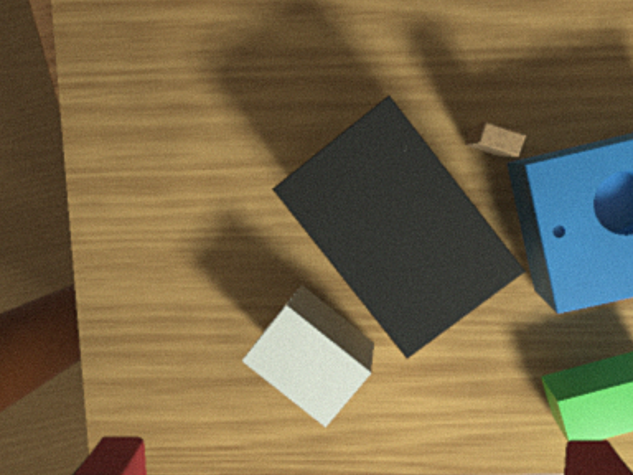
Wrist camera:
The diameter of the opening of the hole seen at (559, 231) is 6 mm.
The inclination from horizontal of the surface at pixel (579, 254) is 0 degrees.
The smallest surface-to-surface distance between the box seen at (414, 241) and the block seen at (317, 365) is 20 mm.
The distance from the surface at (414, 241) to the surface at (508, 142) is 60 mm.
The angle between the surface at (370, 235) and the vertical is 90 degrees.
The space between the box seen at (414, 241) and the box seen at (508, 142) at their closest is 18 mm.
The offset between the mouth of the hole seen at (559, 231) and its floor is 4 mm.
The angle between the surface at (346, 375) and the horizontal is 0 degrees.
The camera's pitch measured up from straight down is 10 degrees.
